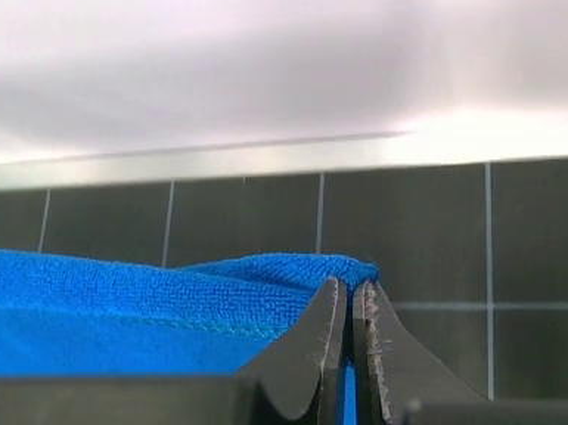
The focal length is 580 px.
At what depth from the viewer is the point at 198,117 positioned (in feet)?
1.206

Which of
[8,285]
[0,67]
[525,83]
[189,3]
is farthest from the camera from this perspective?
[0,67]

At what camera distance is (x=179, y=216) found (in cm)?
40.6

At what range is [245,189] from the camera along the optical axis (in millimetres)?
392

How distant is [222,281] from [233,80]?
0.544 feet

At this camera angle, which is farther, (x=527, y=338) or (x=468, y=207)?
(x=468, y=207)

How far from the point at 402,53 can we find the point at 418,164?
9.3 cm

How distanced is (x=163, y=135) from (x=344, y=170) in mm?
126

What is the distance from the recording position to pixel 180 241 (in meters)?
0.401

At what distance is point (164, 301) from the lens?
18.8cm

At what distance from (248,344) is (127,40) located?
7.06 inches

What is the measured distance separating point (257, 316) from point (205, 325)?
0.022 meters

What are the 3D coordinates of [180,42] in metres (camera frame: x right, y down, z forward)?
(-0.048, -0.081, 0.286)

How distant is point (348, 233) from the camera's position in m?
0.357

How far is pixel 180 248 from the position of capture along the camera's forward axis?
1.311ft

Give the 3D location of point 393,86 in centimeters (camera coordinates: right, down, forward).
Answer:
(5.9, -6.8, 30.7)

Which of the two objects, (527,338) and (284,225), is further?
(284,225)

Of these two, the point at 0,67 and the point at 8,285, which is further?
the point at 0,67

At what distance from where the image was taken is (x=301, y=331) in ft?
0.338

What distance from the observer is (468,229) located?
330 millimetres

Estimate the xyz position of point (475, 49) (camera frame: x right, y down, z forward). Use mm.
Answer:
(90, -77, 264)

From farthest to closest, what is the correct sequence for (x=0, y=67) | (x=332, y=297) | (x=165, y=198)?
(x=165, y=198) > (x=0, y=67) > (x=332, y=297)

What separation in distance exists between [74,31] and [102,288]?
14.3 centimetres
